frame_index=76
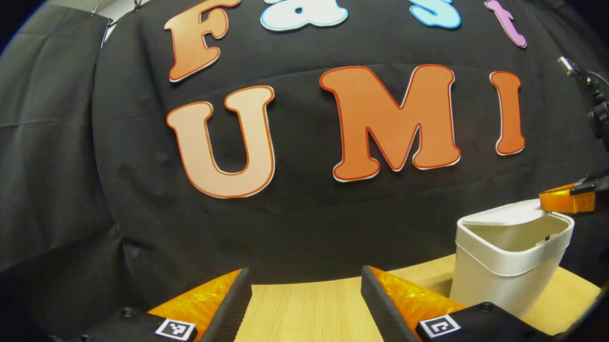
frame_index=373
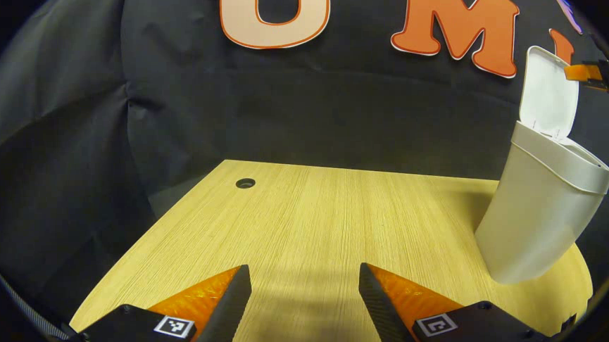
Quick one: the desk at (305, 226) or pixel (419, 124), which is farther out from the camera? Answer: pixel (419, 124)
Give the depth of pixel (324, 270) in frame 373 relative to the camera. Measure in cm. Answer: 30.2 centimeters
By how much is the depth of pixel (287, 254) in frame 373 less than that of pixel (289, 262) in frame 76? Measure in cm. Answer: 25.4 centimeters
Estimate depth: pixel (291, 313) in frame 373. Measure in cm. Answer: 23.2 centimeters
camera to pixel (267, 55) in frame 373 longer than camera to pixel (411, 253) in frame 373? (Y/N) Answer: Y
